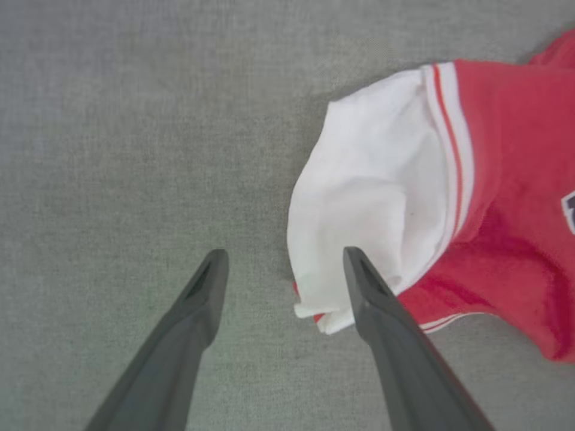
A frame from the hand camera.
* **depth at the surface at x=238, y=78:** 5.9 inches
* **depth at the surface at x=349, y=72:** 6.1 inches
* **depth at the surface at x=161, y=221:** 5.9 inches
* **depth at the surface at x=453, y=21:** 6.2 inches
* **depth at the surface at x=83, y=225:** 5.9 inches
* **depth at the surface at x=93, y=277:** 5.9 inches
